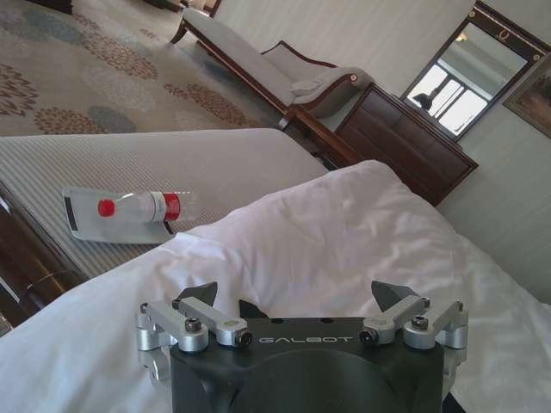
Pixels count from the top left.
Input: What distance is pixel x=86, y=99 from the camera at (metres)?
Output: Approximately 1.76 metres.
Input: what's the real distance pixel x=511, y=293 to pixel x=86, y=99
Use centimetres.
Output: Looks like 215 centimetres.
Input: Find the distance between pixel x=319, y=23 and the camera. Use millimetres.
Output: 3502 millimetres from the camera.
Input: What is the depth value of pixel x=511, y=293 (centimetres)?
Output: Somewhere near 127 centimetres.
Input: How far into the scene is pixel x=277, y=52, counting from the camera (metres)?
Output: Depth: 3.64 metres.
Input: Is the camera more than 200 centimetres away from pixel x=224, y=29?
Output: yes
